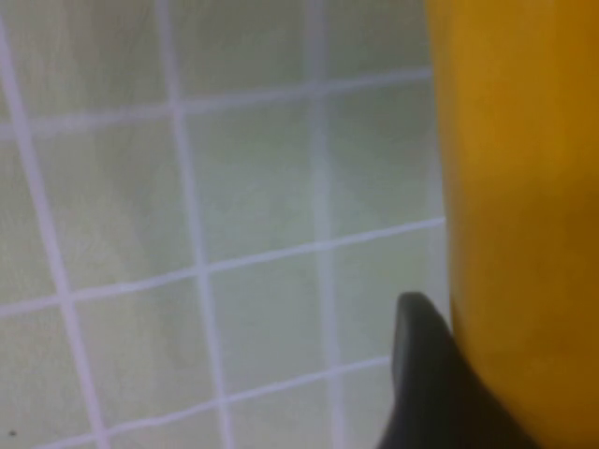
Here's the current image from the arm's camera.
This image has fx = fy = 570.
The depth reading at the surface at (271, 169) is 168 millimeters.
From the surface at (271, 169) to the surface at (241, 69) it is 30 millimeters.
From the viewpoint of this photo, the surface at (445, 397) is 80 millimeters away.
